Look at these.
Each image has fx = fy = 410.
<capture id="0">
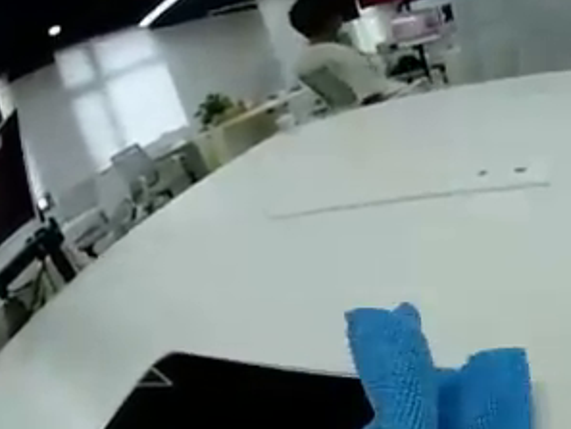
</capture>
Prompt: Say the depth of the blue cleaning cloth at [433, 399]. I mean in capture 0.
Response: About 9.9 cm.

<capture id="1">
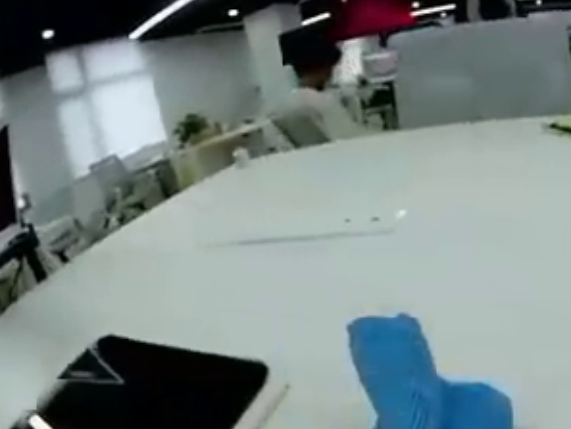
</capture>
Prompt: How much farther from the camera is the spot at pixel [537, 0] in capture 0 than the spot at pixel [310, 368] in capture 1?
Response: 45.0 cm.

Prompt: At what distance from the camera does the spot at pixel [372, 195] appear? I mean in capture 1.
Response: About 51.9 cm.

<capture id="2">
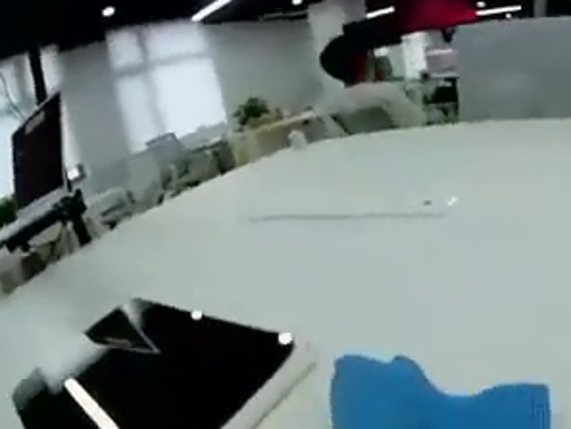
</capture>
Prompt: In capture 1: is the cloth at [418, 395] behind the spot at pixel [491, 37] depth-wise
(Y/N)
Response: N.

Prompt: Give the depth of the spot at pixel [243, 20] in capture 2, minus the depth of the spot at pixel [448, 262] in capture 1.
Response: 495.3 cm.

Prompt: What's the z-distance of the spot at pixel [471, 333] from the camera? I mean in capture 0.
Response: About 16.6 cm.

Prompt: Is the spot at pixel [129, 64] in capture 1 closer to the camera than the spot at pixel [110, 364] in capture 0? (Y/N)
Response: N.

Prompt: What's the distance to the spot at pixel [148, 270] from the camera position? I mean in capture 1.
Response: About 53.0 cm.

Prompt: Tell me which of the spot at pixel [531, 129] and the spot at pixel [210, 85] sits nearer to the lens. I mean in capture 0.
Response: The spot at pixel [531, 129].

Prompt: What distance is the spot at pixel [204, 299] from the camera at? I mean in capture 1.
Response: About 37.8 cm.

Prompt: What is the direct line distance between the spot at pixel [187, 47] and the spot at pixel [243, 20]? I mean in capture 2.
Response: About 94.1 cm.

